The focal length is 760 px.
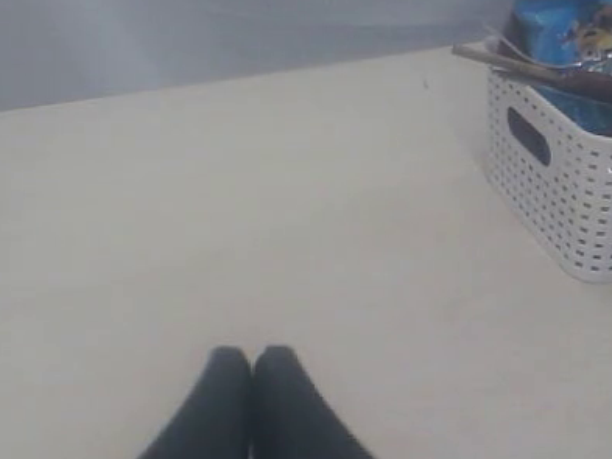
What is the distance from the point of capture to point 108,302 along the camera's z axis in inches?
16.88

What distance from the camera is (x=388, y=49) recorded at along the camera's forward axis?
822mm

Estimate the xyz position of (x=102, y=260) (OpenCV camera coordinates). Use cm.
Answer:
(-12.4, 1.9, 46.1)

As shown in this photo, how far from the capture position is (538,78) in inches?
16.01

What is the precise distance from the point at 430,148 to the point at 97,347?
0.28 metres

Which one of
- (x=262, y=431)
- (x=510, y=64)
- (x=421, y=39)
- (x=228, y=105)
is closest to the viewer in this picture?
(x=262, y=431)

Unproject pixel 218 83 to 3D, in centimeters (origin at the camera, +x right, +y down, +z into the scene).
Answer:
(-7.7, -12.9, 66.9)

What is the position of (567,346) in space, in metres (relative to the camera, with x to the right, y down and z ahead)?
(0.126, 0.056, 0.383)

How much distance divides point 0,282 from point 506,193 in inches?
12.33

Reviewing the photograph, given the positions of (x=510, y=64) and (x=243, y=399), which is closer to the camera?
(x=243, y=399)

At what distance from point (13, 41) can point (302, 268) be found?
41.4 cm

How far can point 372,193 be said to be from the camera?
1.655 ft

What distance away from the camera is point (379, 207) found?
0.49 metres

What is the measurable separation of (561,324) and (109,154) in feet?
1.12

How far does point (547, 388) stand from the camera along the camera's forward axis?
1.186ft

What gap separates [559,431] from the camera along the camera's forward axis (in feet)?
1.12

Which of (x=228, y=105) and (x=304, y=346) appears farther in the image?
(x=228, y=105)

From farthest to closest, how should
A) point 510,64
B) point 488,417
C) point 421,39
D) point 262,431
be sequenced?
point 421,39 > point 510,64 > point 488,417 > point 262,431

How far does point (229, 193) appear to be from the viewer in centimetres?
51.5

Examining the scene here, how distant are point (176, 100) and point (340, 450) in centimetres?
58.5

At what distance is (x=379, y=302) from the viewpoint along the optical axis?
416 mm

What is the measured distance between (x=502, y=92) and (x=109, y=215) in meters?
0.26

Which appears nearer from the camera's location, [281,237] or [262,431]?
[262,431]
